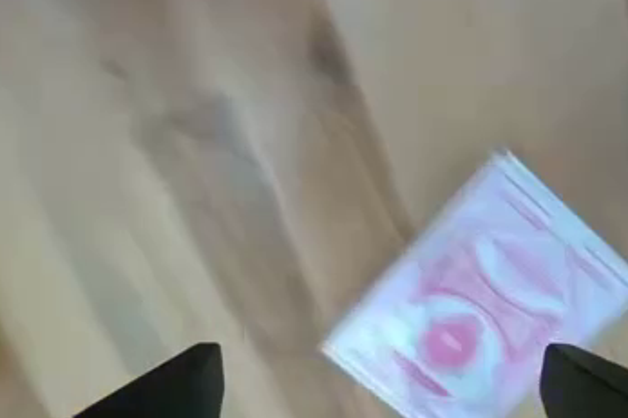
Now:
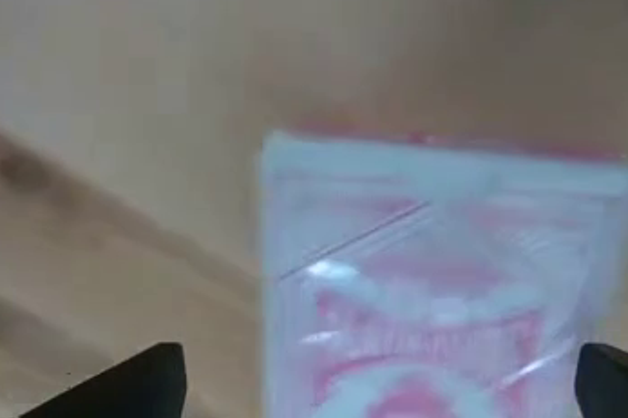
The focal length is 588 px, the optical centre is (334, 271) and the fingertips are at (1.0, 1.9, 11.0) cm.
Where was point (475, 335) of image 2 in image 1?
[519, 314]
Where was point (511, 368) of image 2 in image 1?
[522, 341]
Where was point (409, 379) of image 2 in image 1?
[468, 318]
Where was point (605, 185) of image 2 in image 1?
out of view
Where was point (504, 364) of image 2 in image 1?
[520, 337]
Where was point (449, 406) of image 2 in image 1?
[477, 345]
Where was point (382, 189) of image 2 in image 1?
[538, 211]
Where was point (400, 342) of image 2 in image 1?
[482, 296]
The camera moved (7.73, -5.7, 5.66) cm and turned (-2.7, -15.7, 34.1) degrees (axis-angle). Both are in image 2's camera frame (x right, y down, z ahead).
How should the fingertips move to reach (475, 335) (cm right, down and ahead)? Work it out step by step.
In image 1: (519, 314)
Lens distortion: small
Without the rotation = (519, 314) rotated by (2.7, 15.7, -34.1) degrees = (691, 114)
Disparity in y = 114 - 335 = -221 px
Pixels from centre = 114 - 271 = -157 px
Depth = (focal length × move down - pixels from centre × move ahead) / disparity = (588 × (-5.7) - (-157) × 5.66) / (-221) = (-3351.6 - (-888.62)) / (-221) = -2462.98 / (-221) = 11.1 cm
Right of the camera = (x - centre x) × depth / focal length = (475 - 334) × 11.1 / 588 = 2.7 cm
Down from the camera = (y - centre y) × depth / focal length = (335 - 271) × 11.1 / 588 = 1.2 cm
Offset = (right, down, depth) - fingertips = (2.7, 1.2, 11.1) - (1.0, 1.9, 11.0) = (1.7, -0.7, 0.1) cm
Between the fingers? yes
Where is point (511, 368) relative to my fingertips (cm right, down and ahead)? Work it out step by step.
In image 1: (522, 341)
Lens distortion: small
Without the rotation = (522, 341) rotated by (2.7, 15.7, -34.1) degrees = (712, 137)
Disparity in y = 137 - 368 = -231 px
Pixels from centre = 137 - 271 = -134 px
Depth = (focal length × move down - pixels from centre × move ahead) / disparity = (588 × (-5.7) - (-134) × 5.66) / (-231) = (-3351.6 - (-758.44)) / (-231) = -2593.16 / (-231) = 11.2 cm
Right of the camera = (x - centre x) × depth / focal length = (511 - 334) × 11.2 / 588 = 3.4 cm
Down from the camera = (y - centre y) × depth / focal length = (368 - 271) × 11.2 / 588 = 1.8 cm
Offset = (right, down, depth) - fingertips = (3.4, 1.8, 11.2) - (1.0, 1.9, 11.0) = (2.4, -0.1, 0.2) cm
Between the fingers? maybe
